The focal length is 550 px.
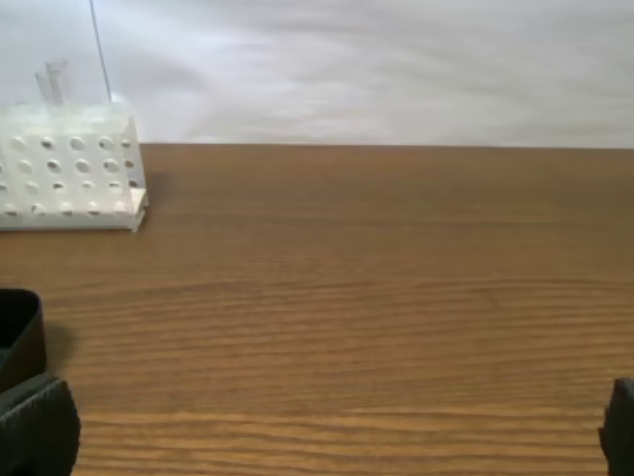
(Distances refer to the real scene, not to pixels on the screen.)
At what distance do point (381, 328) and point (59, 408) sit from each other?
0.287 m

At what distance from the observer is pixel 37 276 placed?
41.6 cm

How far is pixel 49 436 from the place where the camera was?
3.62 inches

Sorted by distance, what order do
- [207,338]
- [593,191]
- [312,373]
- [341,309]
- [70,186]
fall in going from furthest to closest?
1. [593,191]
2. [70,186]
3. [341,309]
4. [207,338]
5. [312,373]

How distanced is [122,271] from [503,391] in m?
0.284

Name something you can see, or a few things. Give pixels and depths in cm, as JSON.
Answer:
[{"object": "rack", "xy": [15, 186], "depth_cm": 43.5}, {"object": "counter", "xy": [474, 304], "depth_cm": 38.7}]

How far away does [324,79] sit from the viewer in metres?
0.594

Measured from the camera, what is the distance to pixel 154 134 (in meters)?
0.629

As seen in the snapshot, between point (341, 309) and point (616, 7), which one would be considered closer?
point (341, 309)

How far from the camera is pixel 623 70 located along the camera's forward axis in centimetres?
58.3

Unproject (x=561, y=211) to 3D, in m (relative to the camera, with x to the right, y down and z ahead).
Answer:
(0.230, -0.025, 0.505)

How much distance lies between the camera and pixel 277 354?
1.130 feet

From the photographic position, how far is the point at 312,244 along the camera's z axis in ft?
1.481

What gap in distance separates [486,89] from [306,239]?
29.1 cm

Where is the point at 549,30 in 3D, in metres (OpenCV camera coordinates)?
(0.244, -0.216, 0.562)

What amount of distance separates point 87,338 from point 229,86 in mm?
337

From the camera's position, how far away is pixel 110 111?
1.498 ft

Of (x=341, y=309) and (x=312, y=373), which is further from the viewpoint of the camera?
(x=341, y=309)
